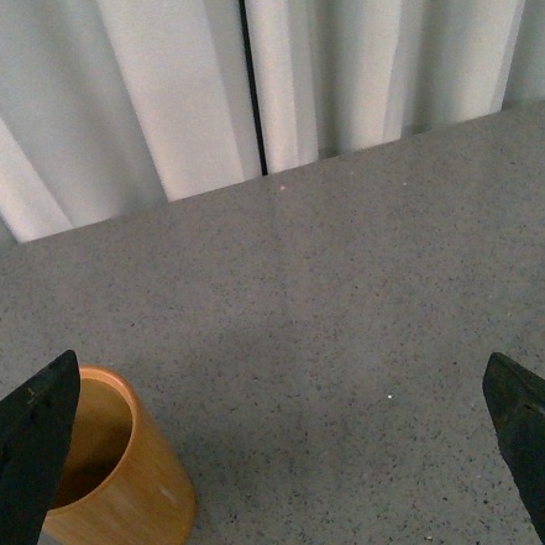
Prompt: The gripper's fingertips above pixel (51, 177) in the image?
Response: no

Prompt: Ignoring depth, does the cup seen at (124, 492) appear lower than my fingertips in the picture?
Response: yes

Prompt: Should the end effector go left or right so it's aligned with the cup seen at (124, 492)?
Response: left

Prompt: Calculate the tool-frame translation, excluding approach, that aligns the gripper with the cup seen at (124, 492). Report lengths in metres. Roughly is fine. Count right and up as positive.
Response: -0.06, -0.15

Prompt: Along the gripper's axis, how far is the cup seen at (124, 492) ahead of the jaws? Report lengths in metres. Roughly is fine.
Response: 0.07

